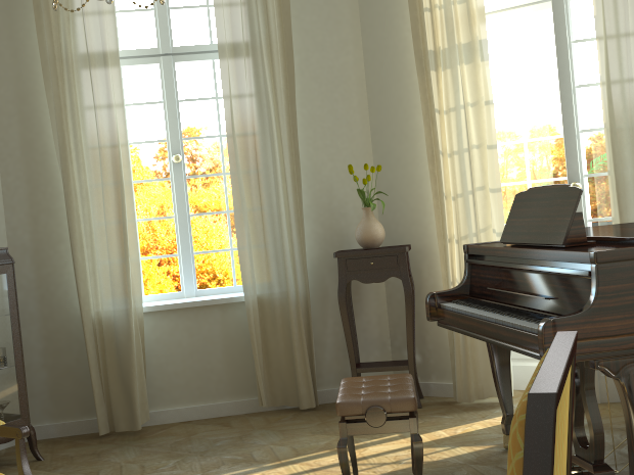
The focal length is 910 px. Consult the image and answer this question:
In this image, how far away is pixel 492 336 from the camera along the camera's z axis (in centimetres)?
427

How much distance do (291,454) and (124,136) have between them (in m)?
2.48

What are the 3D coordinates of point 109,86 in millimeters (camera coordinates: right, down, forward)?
(-1424, -1040, 6167)

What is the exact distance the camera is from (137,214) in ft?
22.2

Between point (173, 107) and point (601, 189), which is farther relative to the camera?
point (173, 107)

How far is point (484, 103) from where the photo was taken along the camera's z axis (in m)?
6.14

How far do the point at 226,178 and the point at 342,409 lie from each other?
10.3 ft

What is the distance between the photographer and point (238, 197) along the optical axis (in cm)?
641

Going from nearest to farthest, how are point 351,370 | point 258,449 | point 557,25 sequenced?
point 258,449 < point 557,25 < point 351,370

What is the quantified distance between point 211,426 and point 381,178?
2.18m

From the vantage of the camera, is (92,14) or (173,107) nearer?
(92,14)

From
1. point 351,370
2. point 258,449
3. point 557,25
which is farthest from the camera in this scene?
point 351,370

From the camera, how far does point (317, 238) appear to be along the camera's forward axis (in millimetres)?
6699

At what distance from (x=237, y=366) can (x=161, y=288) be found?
0.84 m

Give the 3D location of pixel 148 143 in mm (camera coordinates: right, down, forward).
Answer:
(-1267, -708, 6768)

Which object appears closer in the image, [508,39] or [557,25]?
[557,25]

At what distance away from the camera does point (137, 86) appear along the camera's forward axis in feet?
22.1

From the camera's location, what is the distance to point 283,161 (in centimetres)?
645

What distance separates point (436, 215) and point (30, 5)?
10.5ft

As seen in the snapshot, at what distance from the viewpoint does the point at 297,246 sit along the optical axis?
6.51m

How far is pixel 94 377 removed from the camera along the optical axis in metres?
6.17

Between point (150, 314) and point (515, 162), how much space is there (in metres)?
2.81

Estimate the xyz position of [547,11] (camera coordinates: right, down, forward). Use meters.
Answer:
(1.57, -1.55, 6.28)
